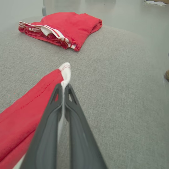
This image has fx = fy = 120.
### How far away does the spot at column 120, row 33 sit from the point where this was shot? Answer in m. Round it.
0.38

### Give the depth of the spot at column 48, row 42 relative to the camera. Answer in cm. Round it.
27

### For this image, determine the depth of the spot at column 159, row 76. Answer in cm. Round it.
28

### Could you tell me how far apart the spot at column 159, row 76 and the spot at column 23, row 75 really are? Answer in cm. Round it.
28

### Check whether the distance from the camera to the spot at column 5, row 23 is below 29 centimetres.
No

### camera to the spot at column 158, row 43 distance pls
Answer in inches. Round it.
44

